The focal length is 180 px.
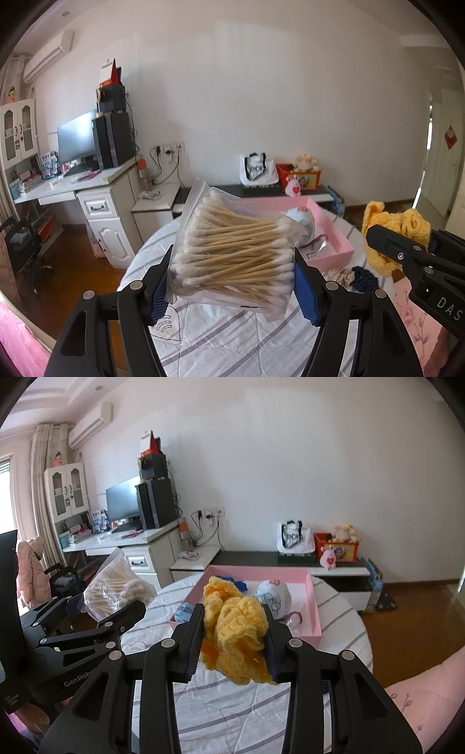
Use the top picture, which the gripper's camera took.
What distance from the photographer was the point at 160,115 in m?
1.184

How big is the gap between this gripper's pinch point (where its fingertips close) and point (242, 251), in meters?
0.043

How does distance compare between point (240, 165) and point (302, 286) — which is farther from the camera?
point (240, 165)

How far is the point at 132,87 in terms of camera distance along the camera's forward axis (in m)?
1.040

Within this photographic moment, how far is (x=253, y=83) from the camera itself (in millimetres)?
1127

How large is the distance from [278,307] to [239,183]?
4.654ft

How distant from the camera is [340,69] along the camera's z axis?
1031mm

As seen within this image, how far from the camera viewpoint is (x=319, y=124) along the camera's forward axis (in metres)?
1.292

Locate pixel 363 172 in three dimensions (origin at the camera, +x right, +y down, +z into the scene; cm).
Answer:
(146.8, -33.3, 152.5)

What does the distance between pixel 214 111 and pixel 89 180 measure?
0.998 meters

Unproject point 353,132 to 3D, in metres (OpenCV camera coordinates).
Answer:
(1.208, -0.683, 1.324)

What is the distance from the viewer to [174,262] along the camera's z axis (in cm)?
8.5

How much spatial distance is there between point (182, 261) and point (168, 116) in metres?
1.380

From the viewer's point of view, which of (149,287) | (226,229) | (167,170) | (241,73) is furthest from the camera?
(167,170)

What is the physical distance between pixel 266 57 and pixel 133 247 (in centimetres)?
175.5

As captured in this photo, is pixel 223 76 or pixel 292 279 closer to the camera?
pixel 292 279

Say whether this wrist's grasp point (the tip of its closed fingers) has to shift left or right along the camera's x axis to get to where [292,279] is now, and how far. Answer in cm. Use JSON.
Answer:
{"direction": "right", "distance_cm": 3.6}

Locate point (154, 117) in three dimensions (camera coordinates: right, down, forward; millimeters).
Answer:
(-581, -667, 1182)

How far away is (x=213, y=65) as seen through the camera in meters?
1.038

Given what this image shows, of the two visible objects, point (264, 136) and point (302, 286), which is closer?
point (302, 286)

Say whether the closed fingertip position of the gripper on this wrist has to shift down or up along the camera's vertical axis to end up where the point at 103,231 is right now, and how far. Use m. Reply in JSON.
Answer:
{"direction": "down", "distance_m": 0.165}

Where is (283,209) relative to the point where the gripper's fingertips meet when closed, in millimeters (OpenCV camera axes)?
(151, -15, 354)

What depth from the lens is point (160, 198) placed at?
121.1 centimetres

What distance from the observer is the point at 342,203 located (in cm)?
126.3

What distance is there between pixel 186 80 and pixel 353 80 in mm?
1509

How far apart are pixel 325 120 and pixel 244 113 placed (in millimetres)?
727

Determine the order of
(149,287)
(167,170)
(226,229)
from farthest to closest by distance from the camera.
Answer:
(167,170)
(226,229)
(149,287)
